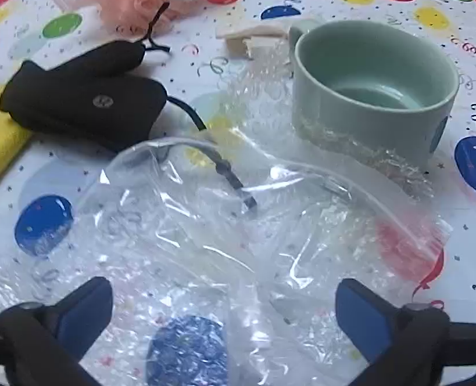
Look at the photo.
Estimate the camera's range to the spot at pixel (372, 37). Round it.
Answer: Looks like 23 centimeters.
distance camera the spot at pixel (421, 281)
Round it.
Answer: 20 centimeters, roughly.
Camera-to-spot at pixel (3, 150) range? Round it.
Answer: It's about 26 centimeters away.
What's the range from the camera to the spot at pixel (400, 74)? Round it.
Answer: Somewhere near 24 centimeters.
